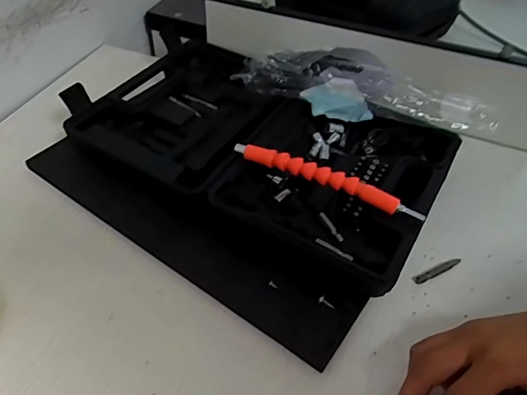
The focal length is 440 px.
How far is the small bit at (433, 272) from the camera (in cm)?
37.8
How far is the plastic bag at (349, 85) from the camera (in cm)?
47.1
